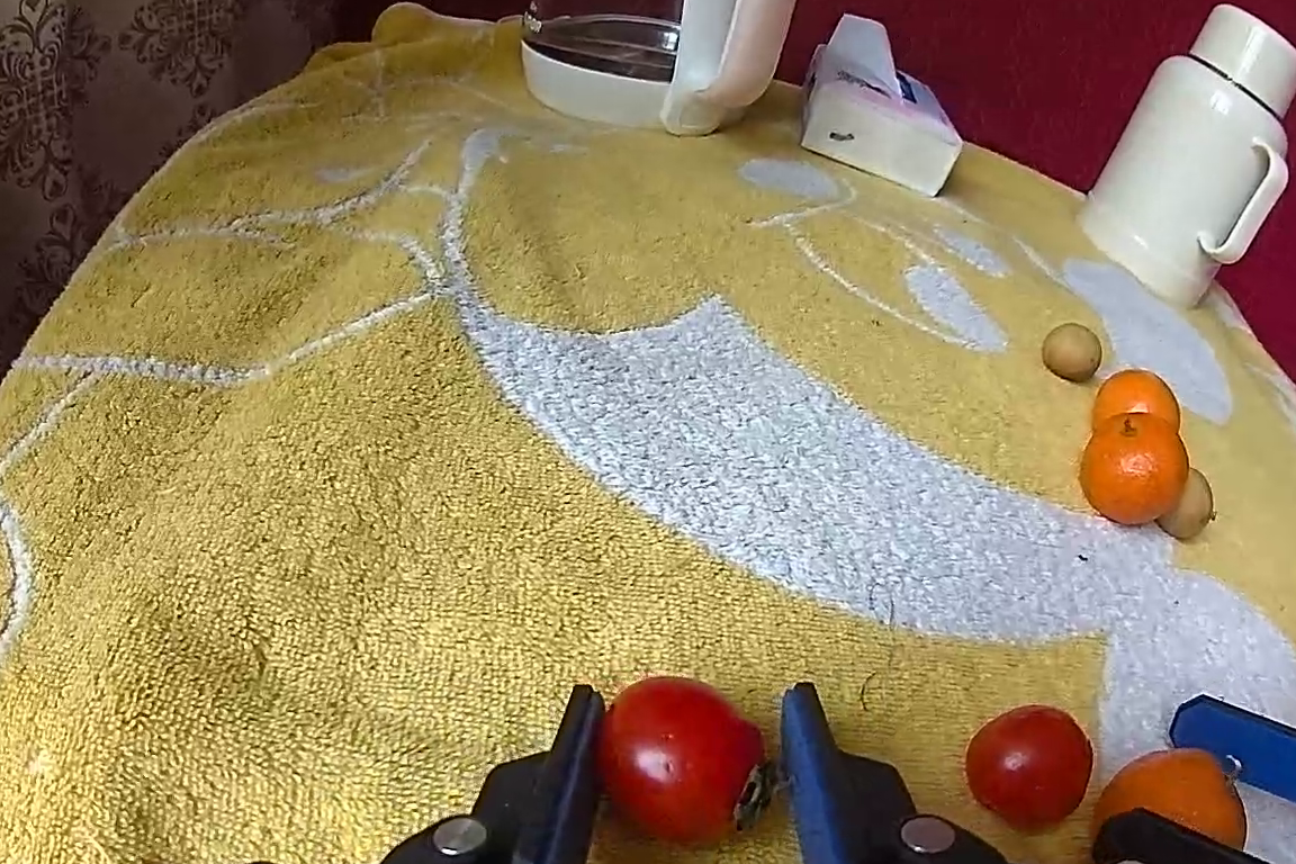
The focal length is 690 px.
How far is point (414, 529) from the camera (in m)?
0.15
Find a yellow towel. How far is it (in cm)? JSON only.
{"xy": [307, 518], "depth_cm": 13.8}
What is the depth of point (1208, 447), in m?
0.28
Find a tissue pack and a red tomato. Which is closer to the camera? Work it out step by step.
Tissue pack: pixel (881, 113), depth ≈ 34.1 cm
Red tomato: pixel (678, 759), depth ≈ 10.2 cm
Depths: 10.2 < 34.1
Closer: red tomato
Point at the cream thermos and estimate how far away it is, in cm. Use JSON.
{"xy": [1196, 146], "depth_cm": 33.6}
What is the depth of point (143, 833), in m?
0.08
